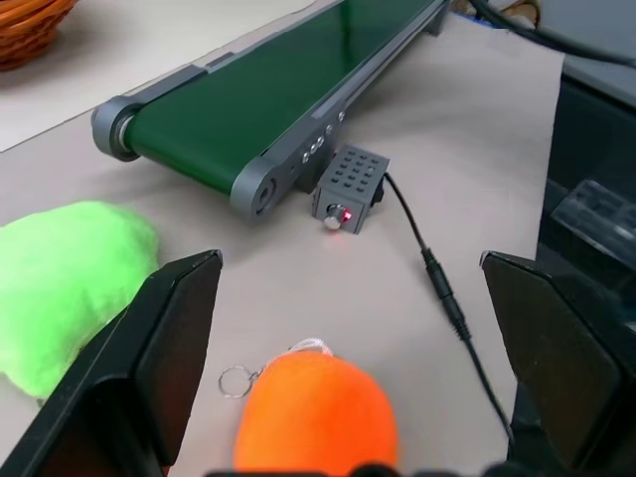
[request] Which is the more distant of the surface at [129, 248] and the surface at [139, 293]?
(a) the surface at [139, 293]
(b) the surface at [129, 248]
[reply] b
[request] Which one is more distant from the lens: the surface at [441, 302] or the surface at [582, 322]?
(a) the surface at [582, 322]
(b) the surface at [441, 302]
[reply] b
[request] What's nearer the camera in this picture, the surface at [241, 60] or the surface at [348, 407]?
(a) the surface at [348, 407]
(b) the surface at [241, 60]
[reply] a
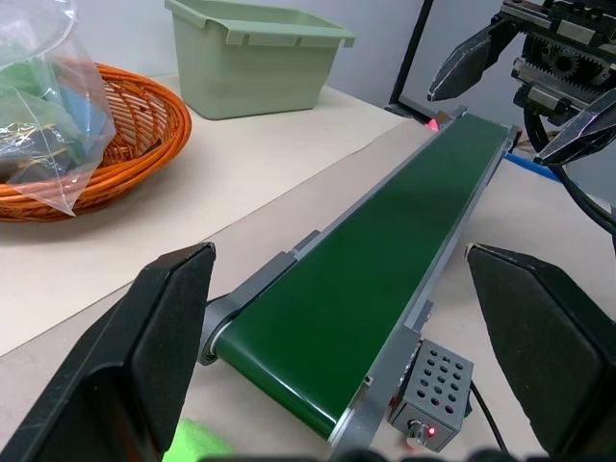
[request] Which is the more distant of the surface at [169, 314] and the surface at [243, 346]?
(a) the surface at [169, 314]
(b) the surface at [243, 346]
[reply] b
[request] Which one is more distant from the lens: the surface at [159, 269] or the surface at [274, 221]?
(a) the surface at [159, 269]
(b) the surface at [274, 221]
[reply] b
